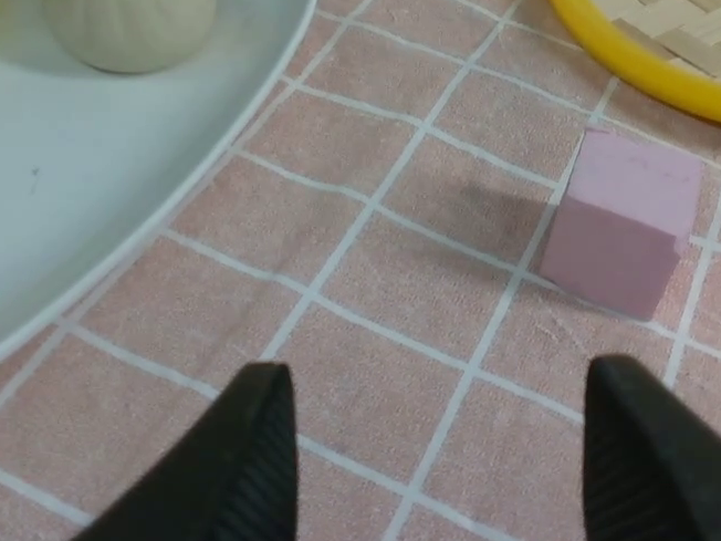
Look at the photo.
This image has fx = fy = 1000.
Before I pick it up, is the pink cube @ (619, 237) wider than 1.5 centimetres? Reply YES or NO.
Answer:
YES
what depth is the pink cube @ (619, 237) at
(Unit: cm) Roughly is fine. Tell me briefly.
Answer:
The pink cube @ (619, 237) appears at a camera distance of 27 centimetres.
